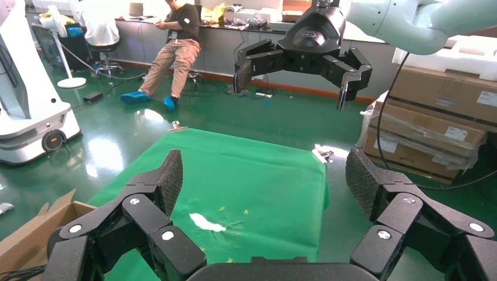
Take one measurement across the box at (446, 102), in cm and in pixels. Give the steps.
Physical size ~ 29.5 cm
Edge pixels: (442, 118), (454, 73)
Size in pixels = sqrt((454 - 442)**2 + (118 - 73)**2) = 47 px
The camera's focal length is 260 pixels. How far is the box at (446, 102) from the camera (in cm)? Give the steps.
Distance = focal length * physical size / size in pixels = 260 * 29.5 / 47 = 163.2 cm
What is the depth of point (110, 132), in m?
2.39
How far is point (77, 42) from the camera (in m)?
3.48
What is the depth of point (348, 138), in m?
2.43
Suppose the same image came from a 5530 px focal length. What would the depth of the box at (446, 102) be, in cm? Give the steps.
Distance = focal length * physical size / size in pixels = 5530 * 29.5 / 47 = 3471.0 cm
